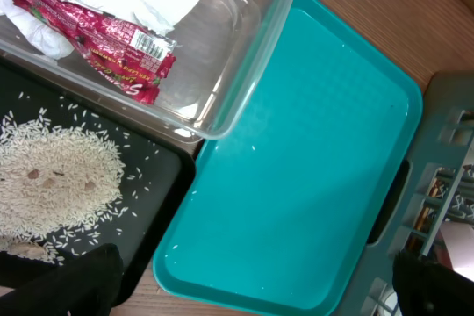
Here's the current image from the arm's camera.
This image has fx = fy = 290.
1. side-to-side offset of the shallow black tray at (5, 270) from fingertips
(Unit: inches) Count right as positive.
-10.1
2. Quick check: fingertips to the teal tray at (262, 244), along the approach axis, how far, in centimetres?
23.6
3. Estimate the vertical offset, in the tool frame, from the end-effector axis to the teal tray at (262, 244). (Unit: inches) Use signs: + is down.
8.4
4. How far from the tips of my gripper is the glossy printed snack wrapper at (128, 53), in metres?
0.254
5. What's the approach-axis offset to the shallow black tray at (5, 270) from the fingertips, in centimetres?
13.6
